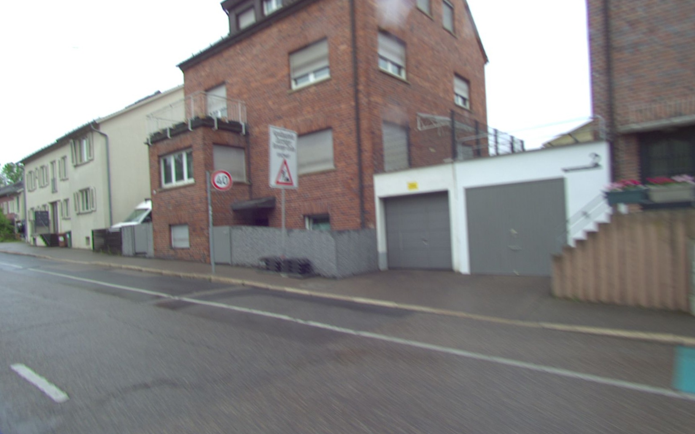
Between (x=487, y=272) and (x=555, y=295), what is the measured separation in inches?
107

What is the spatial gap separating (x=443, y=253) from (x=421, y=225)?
3.16 ft

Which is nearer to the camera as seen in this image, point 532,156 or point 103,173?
point 532,156

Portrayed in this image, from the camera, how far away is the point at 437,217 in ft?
38.4

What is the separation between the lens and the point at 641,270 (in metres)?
7.05

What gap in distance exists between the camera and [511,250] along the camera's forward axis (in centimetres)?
1025

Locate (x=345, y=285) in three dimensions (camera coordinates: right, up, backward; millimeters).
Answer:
(-61, -1604, -10031)

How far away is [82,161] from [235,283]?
17569mm

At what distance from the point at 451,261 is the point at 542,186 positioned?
117 inches

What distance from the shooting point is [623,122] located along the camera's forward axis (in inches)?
362

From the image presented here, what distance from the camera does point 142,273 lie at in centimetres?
1341

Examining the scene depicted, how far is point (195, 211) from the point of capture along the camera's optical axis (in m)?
14.8

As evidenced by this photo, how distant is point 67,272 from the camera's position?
45.3 feet

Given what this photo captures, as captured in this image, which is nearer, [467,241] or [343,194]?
[467,241]

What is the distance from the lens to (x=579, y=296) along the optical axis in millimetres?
7538

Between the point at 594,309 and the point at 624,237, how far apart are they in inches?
48.9

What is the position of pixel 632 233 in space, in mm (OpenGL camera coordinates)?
(4611, -256, -7102)

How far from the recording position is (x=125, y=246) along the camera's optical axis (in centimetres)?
1827

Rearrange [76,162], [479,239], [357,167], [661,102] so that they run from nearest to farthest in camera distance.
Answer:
[661,102]
[479,239]
[357,167]
[76,162]

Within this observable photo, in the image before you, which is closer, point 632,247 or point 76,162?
point 632,247

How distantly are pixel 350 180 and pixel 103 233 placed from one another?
45.2ft

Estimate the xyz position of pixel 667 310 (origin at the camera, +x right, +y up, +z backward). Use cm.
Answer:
(495, -142, -681)

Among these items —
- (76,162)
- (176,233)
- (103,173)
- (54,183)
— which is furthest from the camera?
(54,183)
